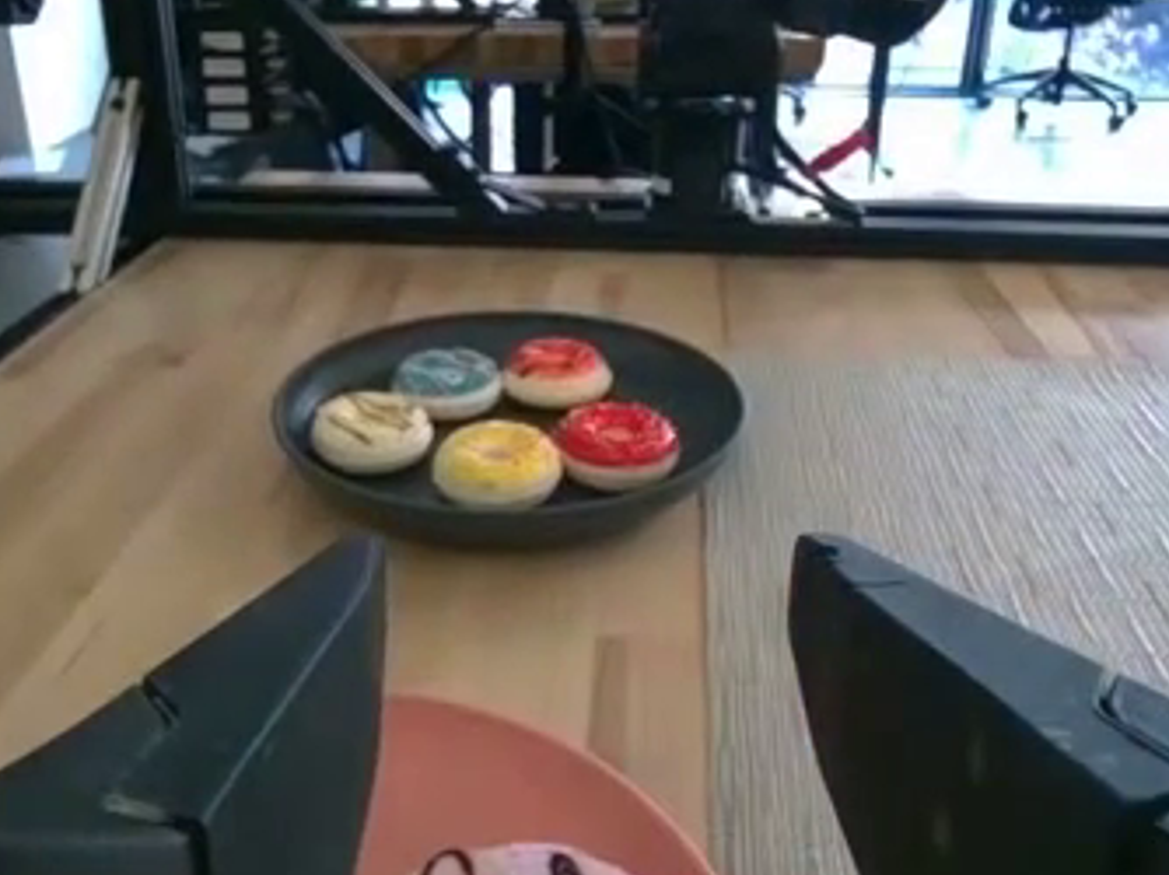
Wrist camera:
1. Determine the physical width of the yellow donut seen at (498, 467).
approx. 4.8 centimetres
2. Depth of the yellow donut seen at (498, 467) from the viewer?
approx. 42.9 centimetres
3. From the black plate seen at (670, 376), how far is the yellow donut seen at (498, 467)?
approx. 11.9 centimetres
